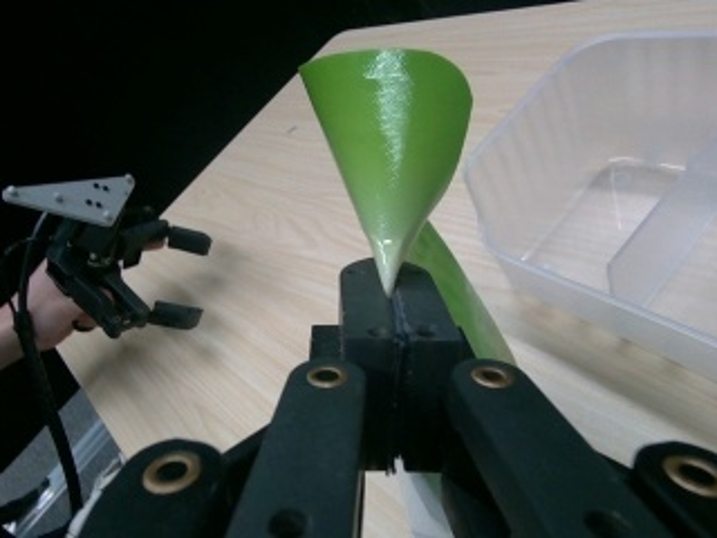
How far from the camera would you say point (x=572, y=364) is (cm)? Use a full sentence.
From where the picture was taken, point (x=572, y=364) is about 27.7 cm away.
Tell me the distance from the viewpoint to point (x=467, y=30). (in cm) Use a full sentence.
In camera coordinates, point (x=467, y=30) has a depth of 57.0 cm.
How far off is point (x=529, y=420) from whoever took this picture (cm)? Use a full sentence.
The distance between the camera and point (x=529, y=420) comes out to 6.2 cm.
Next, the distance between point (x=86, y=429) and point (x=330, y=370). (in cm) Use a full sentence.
The distance from point (x=86, y=429) to point (x=330, y=370) is 176.5 cm.
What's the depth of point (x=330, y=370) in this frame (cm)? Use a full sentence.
The distance between the lens and point (x=330, y=370) is 7.2 cm.
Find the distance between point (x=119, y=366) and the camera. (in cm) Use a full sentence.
The distance between the lens and point (x=119, y=366) is 47.1 cm.
